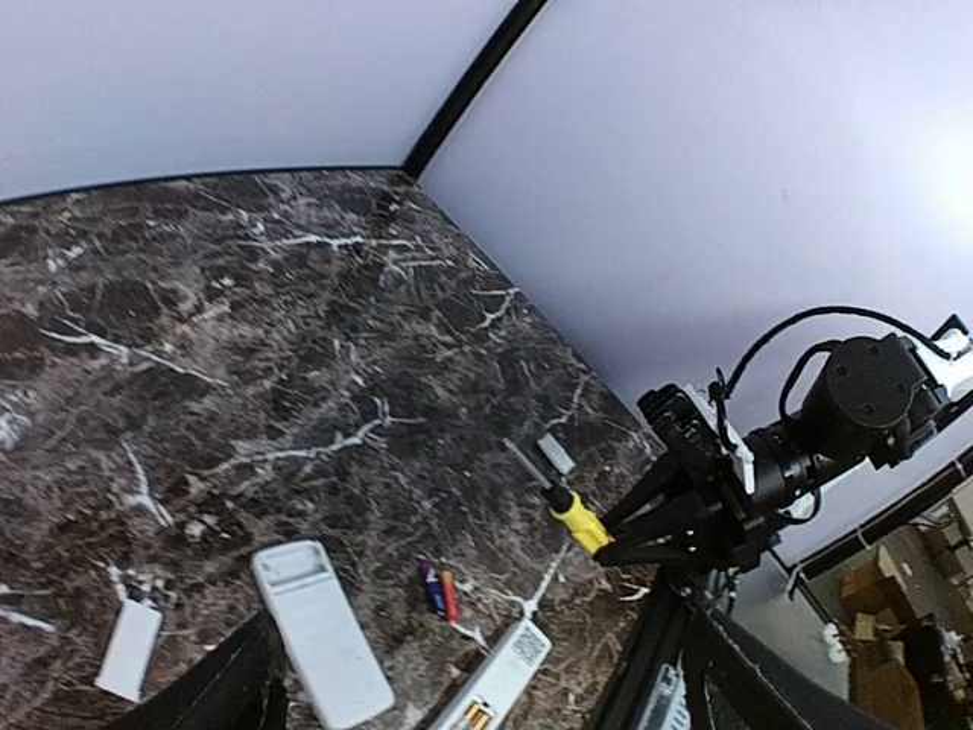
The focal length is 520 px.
[request] If the yellow-handled screwdriver near (566, 505) were stacked directly on top of the white remote control near (336, 665), which way would the yellow-handled screwdriver near (566, 505) have to shift sideways in the image: left or right?
[reply] Left.
[request] Pulling the white remote control near (336, 665) toward the side edge of the photo it's farthest from: right or left?
[reply] Right.
[request] Which of the yellow-handled screwdriver near (566, 505) or the white remote control near (336, 665) would a wiper moving upward from the image's bottom border reach sooner?
[reply] The white remote control.
